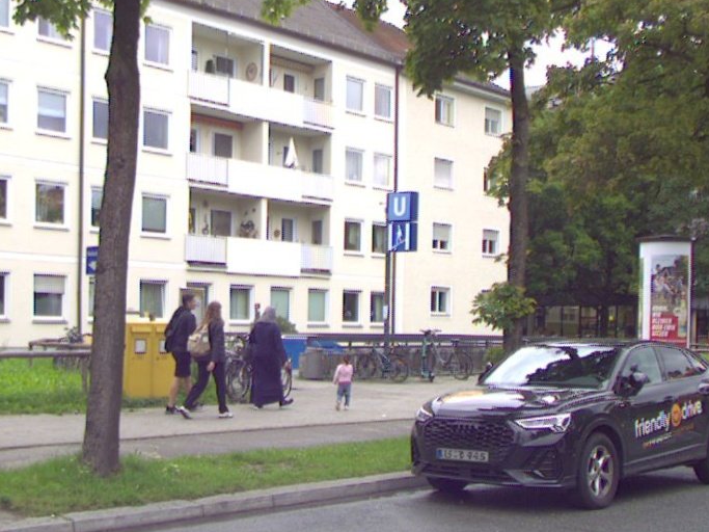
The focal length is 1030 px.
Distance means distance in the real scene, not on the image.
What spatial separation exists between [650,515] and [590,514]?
514mm

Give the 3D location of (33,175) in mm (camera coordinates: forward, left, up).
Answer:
(32191, 10270, 2843)

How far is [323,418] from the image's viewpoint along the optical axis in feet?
50.2

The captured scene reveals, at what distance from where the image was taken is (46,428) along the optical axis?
1246 centimetres

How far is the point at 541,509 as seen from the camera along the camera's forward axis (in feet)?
31.1

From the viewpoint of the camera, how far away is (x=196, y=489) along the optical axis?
29.7 feet

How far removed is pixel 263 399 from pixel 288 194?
25.0 meters

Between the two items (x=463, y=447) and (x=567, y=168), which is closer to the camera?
(x=463, y=447)

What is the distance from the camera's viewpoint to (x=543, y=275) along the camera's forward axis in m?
60.1

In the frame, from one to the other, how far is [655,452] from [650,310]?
2155 centimetres

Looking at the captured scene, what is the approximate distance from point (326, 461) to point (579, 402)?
301 centimetres

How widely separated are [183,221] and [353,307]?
44.4 ft

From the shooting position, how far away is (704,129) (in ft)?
67.6

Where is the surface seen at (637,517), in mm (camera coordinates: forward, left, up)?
(9167, -2386, -2083)

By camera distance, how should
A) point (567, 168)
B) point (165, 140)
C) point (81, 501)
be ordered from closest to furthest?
point (81, 501) < point (567, 168) < point (165, 140)

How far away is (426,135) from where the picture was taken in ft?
160

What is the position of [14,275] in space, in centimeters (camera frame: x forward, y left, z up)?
(3146, 1075, -27)

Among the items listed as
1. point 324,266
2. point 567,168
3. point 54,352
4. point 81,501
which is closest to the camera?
point 81,501

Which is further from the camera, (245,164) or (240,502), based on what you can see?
(245,164)

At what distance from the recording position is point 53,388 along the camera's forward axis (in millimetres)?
15404

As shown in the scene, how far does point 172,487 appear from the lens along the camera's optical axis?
355 inches

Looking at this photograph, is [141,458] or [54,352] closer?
[141,458]

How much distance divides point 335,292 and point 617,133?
2480 centimetres
